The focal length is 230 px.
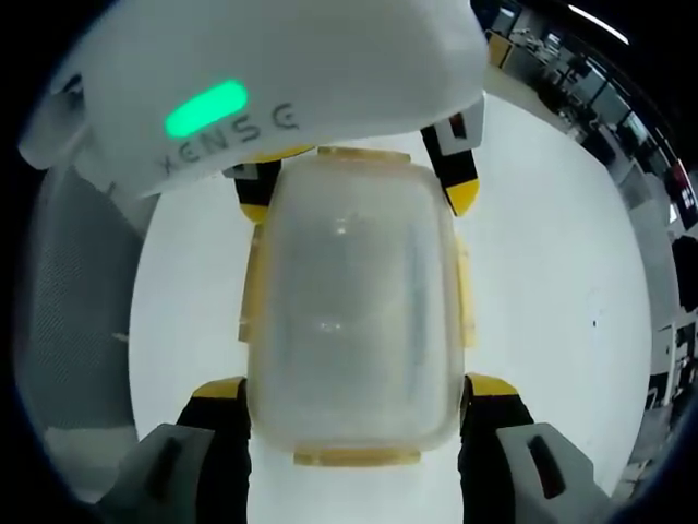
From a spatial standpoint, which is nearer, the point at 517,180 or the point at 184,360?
the point at 184,360

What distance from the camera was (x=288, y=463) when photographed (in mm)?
136

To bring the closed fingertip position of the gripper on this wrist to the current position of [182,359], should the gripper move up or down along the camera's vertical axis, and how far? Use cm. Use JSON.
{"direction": "down", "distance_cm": 2.6}

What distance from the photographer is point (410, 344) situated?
11.1cm

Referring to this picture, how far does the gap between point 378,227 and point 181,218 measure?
212mm

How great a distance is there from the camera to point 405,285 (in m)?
0.121

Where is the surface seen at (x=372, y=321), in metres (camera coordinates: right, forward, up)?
(0.010, 0.115, -0.026)

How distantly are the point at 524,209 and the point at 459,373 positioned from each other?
0.823 ft

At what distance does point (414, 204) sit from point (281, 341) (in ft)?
0.357

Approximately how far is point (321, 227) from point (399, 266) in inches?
1.91

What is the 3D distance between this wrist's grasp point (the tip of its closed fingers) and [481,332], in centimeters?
12.0

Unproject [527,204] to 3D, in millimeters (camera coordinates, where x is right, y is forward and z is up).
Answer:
(236, 238, 88)

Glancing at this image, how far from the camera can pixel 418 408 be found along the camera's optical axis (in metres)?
0.100

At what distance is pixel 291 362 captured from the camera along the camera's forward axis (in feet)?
0.346

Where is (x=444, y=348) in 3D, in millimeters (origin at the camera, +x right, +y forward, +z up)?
(48, 110, -42)

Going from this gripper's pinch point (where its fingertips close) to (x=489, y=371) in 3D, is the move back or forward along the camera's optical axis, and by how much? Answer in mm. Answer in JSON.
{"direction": "forward", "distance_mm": 43}

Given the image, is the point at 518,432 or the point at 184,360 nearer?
the point at 518,432

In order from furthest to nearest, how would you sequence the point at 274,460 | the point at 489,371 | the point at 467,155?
the point at 489,371 > the point at 274,460 > the point at 467,155

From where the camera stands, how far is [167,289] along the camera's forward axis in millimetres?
173

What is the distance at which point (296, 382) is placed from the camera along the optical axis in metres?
0.102

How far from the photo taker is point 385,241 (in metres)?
0.128

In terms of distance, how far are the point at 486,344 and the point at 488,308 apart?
0.112 feet

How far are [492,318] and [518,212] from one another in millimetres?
148

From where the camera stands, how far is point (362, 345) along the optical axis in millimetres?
111

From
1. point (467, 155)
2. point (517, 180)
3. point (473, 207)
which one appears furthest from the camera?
point (517, 180)

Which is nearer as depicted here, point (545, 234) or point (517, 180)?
point (545, 234)

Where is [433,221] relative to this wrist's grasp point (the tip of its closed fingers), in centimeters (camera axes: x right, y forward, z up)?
(3.8, 0.4, 8.5)
